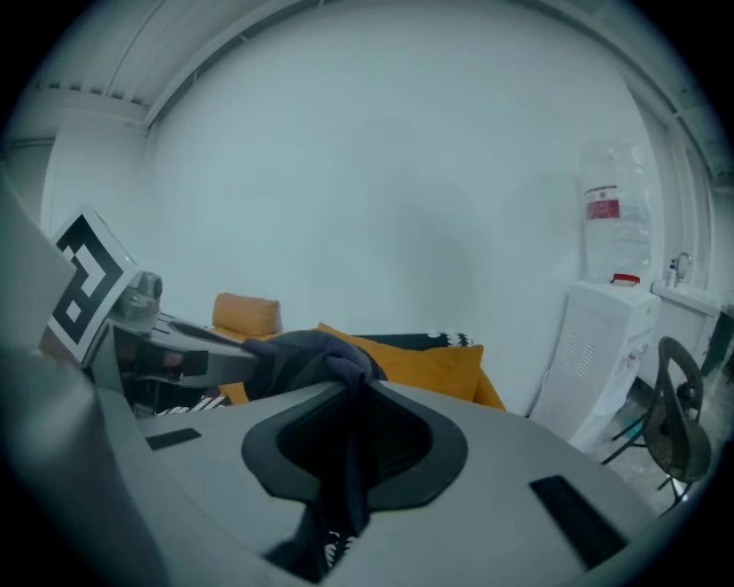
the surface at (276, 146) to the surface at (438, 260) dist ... 78.5 centimeters.
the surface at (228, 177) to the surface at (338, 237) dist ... 67.0 centimeters.
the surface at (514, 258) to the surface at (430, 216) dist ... 32.8 centimeters.
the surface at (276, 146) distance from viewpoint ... 54.1 centimeters.
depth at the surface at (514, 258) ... 48.3 centimeters.
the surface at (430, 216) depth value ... 51.6 centimeters.
